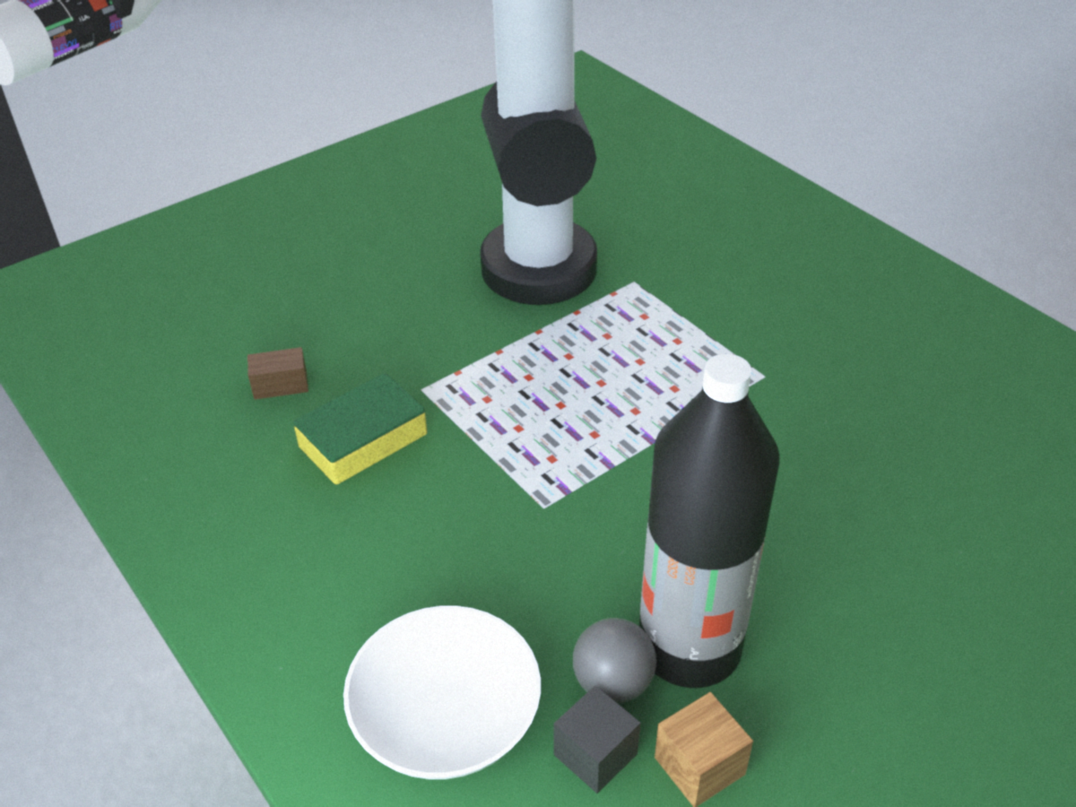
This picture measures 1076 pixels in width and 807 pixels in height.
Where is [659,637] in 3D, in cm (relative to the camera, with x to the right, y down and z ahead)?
(9.6, 18.5, 90.2)

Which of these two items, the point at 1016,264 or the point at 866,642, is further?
the point at 1016,264

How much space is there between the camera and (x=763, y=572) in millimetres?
1014

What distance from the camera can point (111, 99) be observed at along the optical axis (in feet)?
9.890

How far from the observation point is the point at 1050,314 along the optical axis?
2.321 m

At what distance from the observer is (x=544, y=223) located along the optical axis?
4.092 ft

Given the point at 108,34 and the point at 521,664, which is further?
the point at 108,34

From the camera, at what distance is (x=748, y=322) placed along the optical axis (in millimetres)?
1267

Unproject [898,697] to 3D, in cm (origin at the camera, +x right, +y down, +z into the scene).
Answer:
(29.3, 23.8, 92.1)

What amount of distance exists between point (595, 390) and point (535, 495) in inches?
6.26

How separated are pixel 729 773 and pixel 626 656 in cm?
11.4

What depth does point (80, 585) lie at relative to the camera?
6.062 ft

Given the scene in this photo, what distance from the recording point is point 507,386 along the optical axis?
1.195 metres

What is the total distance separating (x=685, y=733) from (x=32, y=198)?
173.9 centimetres

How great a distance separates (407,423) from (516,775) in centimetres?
37.6

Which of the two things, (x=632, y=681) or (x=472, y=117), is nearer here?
(x=632, y=681)

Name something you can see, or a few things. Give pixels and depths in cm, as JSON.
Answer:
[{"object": "ball", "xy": [614, 659], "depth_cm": 87.8}, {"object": "block", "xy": [702, 749], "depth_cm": 83.5}]

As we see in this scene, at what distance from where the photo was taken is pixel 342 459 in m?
1.081
